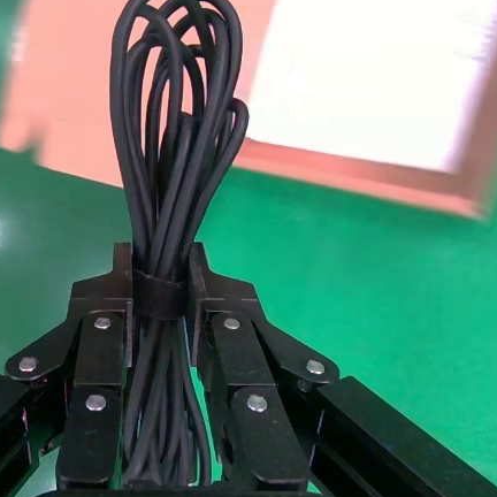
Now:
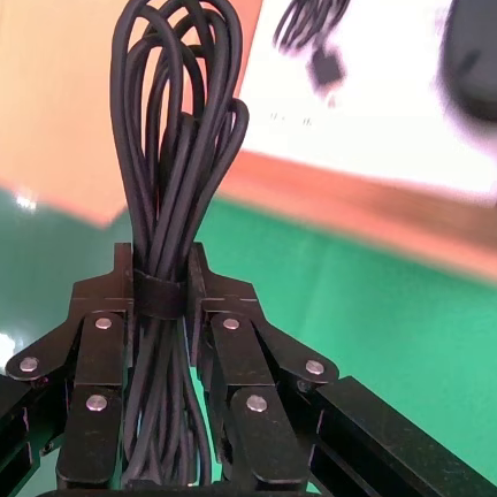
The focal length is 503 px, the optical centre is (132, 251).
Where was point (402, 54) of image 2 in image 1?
[378, 57]
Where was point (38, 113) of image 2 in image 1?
[73, 112]
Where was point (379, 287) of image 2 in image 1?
[367, 227]
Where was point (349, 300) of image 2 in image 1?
[344, 240]
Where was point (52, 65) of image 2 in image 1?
[88, 71]
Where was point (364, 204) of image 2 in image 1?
[354, 166]
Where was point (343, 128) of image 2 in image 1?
[337, 111]
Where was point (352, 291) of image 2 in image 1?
[347, 233]
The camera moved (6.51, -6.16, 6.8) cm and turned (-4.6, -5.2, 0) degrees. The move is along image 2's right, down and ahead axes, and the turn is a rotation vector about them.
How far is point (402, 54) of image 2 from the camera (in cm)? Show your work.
In image 1: (378, 57)
Lens distortion: small
Corrected for the turn = (378, 57) rotated by (4.6, 5.2, 0) degrees = (448, -3)
Disparity in y = -3 - 54 = -57 px
Pixels from centre = -3 - 251 = -254 px
Depth = (focal length × move down - pixels from centre × move ahead) / disparity = (503 × (-6.16) - (-254) × 6.8) / (-57) = (-3098.48 - (-1727.2)) / (-57) = -1371.28 / (-57) = 24.1 cm
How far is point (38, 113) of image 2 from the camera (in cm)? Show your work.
In image 1: (73, 112)
Lens distortion: small
Corrected for the turn = (73, 112) rotated by (4.6, 5.2, 0) degrees = (118, 69)
Disparity in x = 118 - 38 = 80 px
Pixels from centre = 118 - 132 = -14 px
Depth = (focal length × move right - pixels from centre × move ahead) / disparity = (503 × 6.51 - (-14) × 6.8) / 80 = (3274.53 - (-95.2)) / 80 = 3369.73 / 80 = 42.1 cm
